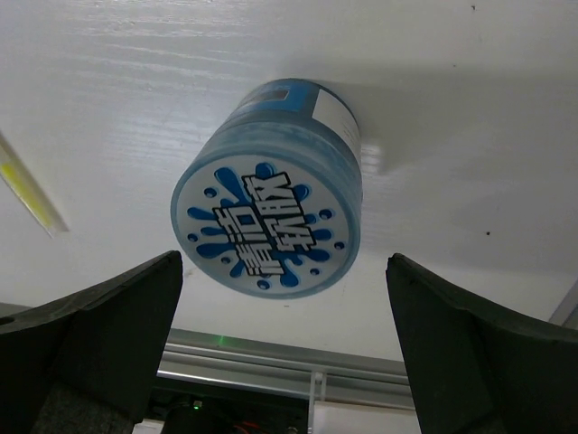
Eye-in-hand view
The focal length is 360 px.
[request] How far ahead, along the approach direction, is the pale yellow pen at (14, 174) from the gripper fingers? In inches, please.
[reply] 2.6 inches
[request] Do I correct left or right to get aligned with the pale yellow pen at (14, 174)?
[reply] left
